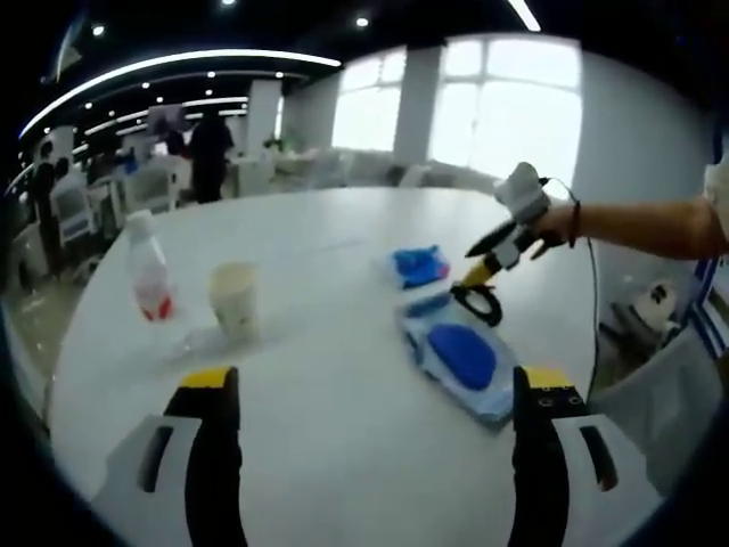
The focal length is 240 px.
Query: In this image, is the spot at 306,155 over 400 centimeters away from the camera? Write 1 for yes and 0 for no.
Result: 0
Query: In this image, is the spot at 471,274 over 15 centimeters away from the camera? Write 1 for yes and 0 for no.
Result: 1
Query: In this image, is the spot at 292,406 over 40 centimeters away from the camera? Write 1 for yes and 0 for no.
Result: 0
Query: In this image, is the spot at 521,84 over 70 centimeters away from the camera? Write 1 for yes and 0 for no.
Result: 1
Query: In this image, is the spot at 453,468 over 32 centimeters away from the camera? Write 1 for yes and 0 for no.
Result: 0
